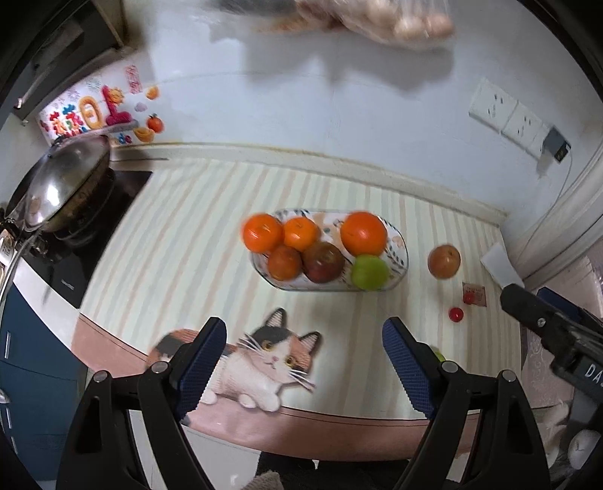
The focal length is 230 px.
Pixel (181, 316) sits 34 centimetres from the camera.
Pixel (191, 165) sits 51 centimetres from the camera.
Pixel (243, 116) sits 42 centimetres from the camera.
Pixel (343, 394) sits 30 centimetres from the camera.
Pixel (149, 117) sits 42 centimetres from the camera.
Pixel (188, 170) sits 51 centimetres from the camera.
